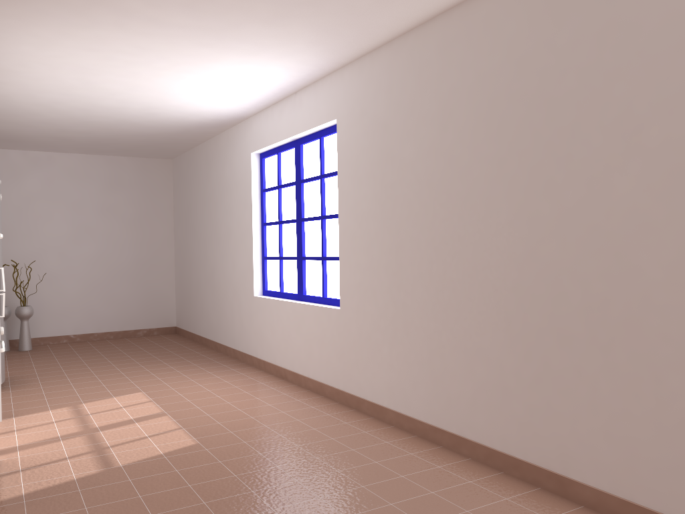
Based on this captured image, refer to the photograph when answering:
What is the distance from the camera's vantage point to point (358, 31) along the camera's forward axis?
12.0ft

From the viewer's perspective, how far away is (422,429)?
3620 millimetres

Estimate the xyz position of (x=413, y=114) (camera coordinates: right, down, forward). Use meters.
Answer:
(0.44, -0.88, 3.64)

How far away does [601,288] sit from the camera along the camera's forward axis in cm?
254

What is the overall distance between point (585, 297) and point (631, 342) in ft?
0.90

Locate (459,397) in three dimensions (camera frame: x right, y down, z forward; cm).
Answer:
(66, 79, 334)

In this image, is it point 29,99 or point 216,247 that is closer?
point 29,99

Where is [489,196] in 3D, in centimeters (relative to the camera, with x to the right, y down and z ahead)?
(77, -32, 311)

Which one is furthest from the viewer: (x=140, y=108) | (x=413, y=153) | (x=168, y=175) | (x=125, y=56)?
(x=168, y=175)

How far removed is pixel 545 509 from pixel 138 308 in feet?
22.3

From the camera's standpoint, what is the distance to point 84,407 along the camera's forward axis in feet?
14.8

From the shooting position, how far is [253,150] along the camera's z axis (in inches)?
231

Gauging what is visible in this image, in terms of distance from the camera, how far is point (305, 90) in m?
4.88

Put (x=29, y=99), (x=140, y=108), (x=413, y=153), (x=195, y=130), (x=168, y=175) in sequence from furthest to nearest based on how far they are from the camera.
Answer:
(x=168, y=175) → (x=195, y=130) → (x=140, y=108) → (x=29, y=99) → (x=413, y=153)

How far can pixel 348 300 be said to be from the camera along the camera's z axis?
14.3ft

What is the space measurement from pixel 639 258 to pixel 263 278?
13.5 feet

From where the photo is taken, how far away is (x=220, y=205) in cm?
677

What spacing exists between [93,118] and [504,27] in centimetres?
434

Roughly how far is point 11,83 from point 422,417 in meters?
3.97

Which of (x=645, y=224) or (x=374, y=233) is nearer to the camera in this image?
(x=645, y=224)

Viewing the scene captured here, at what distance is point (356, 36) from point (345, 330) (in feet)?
6.74

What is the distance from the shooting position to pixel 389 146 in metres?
3.87

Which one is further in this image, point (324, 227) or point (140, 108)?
point (140, 108)
